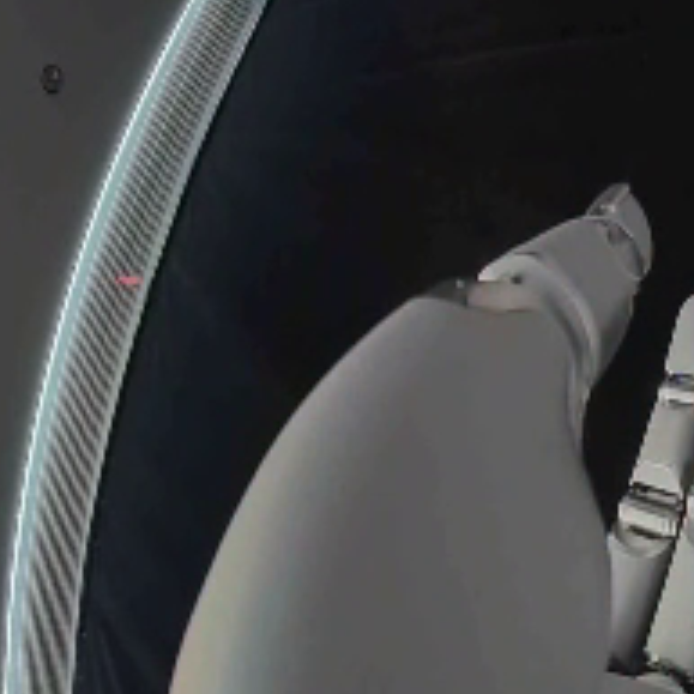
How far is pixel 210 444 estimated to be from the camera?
1053 millimetres

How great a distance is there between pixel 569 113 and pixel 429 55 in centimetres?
37.5

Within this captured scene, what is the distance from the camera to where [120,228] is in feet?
4.65

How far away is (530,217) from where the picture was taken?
2.296 ft

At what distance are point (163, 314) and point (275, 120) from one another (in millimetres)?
499

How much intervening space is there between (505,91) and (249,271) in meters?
0.63

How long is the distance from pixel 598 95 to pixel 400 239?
389 millimetres

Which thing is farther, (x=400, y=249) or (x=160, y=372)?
(x=160, y=372)

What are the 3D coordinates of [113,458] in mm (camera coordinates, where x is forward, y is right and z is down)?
(1347, -670, 230)

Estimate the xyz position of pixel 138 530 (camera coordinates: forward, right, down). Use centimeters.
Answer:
(117.5, -53.4, 33.9)

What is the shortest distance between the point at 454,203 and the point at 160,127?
108.1 centimetres

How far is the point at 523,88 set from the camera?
787mm

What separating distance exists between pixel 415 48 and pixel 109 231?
0.95 m

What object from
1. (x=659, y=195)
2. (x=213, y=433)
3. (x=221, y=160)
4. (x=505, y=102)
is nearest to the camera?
(x=659, y=195)

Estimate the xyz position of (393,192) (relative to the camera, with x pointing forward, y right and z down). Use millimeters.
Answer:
(906, 79, -230)

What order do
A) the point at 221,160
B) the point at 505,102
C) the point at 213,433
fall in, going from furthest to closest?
the point at 221,160
the point at 213,433
the point at 505,102

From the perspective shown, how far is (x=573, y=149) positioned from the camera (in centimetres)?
68.4

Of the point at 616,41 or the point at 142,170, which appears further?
the point at 142,170

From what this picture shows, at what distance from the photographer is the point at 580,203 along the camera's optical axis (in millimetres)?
646

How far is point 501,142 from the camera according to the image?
779 millimetres

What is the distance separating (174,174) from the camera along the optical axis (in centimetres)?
150.0

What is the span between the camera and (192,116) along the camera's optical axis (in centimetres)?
152.9

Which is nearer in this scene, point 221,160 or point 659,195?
point 659,195
